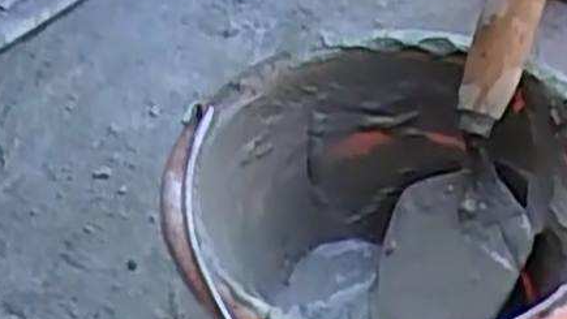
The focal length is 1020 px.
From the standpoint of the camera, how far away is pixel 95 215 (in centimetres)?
77.3

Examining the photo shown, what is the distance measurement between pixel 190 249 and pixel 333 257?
188mm

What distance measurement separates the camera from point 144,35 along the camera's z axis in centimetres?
93.5

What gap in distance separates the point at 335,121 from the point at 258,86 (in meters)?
0.065

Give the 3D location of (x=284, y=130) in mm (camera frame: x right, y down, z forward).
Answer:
(1, -18, 631)

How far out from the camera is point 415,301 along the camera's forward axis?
623 mm

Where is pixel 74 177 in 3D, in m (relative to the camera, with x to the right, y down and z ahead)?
(-0.162, 0.014, 0.806)

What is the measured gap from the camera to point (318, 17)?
98.0 cm

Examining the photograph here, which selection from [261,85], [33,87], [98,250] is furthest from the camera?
[33,87]

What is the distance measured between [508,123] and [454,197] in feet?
0.204

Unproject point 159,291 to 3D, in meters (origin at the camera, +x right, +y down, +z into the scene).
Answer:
(-0.084, 0.090, 0.708)

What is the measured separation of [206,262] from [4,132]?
1.285ft

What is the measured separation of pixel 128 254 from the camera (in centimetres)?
73.5

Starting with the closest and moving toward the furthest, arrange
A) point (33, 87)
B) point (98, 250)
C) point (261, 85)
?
1. point (261, 85)
2. point (98, 250)
3. point (33, 87)

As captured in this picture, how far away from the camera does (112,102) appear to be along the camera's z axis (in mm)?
883

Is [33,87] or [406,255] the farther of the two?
[33,87]

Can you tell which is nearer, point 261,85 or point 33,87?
point 261,85

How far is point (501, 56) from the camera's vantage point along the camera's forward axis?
57.8 centimetres

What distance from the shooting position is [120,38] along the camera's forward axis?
3.050 ft

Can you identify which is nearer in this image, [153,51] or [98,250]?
[98,250]

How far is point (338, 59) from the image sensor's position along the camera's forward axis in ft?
2.095

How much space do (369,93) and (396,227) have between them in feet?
0.289

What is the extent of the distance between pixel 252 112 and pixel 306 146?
5.0 centimetres
